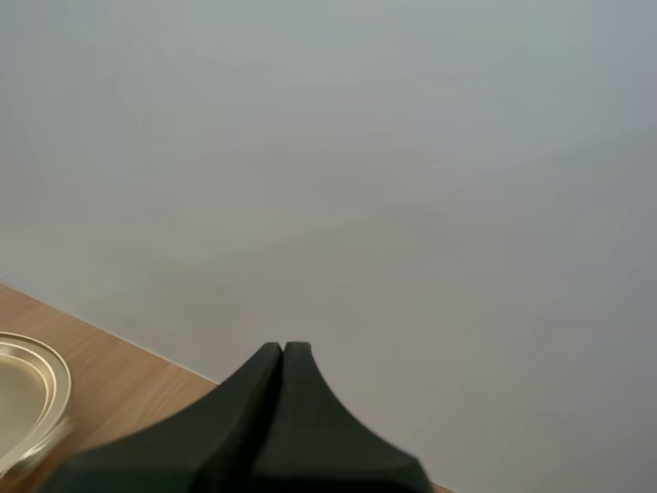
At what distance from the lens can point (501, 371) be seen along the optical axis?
1.192ft

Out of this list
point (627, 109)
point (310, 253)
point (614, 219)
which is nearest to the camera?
point (627, 109)

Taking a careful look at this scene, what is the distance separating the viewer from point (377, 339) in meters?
0.387

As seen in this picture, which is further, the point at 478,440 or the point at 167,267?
the point at 167,267

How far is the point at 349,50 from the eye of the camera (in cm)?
30.5

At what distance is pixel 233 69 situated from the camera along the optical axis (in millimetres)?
333

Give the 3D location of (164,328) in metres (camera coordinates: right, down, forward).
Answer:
(-0.193, 0.090, 0.461)

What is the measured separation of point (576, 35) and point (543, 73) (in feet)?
0.093

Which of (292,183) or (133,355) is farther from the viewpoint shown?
(133,355)

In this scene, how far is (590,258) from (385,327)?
181 mm

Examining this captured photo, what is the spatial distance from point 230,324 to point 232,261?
75 millimetres

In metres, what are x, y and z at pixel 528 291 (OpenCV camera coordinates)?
(0.166, 0.034, 0.333)

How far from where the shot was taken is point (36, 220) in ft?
1.505

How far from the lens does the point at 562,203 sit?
304 millimetres

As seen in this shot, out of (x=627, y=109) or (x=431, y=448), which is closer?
(x=627, y=109)

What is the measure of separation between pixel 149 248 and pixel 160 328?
10.1 cm

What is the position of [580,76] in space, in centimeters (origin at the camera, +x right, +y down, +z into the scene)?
(17.3, -12.1, 27.4)

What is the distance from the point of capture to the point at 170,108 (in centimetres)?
36.1

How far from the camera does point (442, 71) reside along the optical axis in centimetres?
29.4

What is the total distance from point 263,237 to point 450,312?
0.187 meters

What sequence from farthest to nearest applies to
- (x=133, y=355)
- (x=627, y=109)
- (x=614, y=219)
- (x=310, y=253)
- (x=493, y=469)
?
(x=133, y=355) → (x=493, y=469) → (x=310, y=253) → (x=614, y=219) → (x=627, y=109)

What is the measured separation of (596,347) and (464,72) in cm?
25.2

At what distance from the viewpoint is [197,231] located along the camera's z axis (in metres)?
0.401
